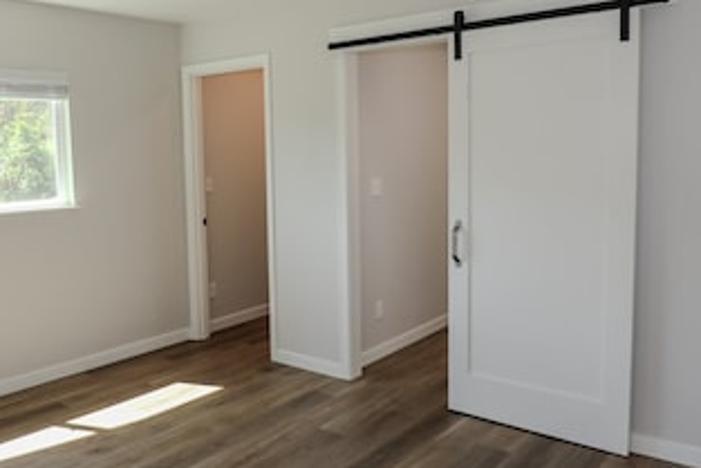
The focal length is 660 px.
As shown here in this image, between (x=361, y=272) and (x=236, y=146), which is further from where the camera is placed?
(x=236, y=146)

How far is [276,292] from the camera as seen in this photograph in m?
4.67

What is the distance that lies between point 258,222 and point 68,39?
90.8 inches

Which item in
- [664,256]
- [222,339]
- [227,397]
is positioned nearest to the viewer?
[664,256]

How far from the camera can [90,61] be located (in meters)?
4.34

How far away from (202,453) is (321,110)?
7.14 feet

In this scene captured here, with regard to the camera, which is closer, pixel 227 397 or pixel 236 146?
pixel 227 397

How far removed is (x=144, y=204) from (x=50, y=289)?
93 centimetres

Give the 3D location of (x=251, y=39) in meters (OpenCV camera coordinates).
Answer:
(-0.69, -1.35, 4.50)

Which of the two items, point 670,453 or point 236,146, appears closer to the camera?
point 670,453

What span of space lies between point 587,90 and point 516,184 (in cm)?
57

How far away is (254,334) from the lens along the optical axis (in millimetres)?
5395

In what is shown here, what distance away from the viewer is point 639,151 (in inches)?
127

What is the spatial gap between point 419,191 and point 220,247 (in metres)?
1.73

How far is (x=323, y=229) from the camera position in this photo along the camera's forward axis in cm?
437

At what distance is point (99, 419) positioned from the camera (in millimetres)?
3675

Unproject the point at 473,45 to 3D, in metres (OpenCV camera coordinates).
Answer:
(0.63, -1.00, 3.55)

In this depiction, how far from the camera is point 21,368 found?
162 inches

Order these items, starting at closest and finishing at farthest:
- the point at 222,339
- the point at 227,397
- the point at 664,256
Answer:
the point at 664,256
the point at 227,397
the point at 222,339

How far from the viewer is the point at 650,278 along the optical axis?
3.29 metres

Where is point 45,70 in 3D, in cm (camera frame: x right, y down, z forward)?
(-199, -106, 409)

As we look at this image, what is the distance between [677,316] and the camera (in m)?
3.25

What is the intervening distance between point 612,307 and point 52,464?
9.19 ft
